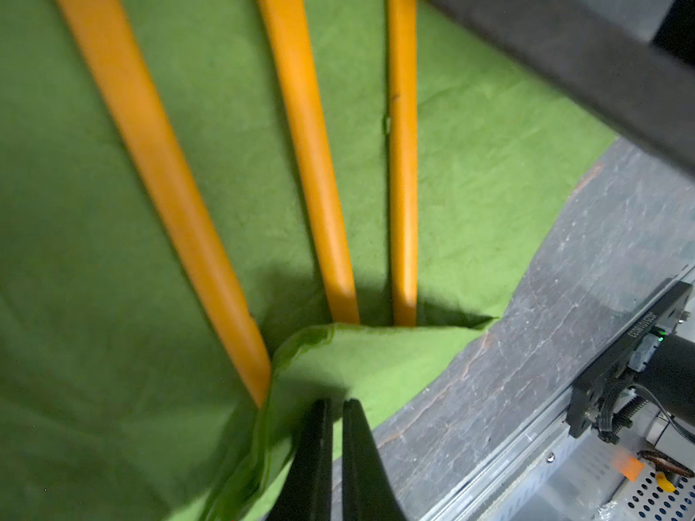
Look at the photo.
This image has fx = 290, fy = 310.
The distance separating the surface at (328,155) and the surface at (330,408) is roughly 6.9 cm.
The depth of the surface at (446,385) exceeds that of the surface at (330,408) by 5.4 cm.
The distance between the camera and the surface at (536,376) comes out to 20.0 cm.
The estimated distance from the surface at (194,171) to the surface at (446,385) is 13.7 cm.
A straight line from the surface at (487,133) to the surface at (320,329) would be 7.5 cm long.
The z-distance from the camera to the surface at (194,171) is 5.7 cm.
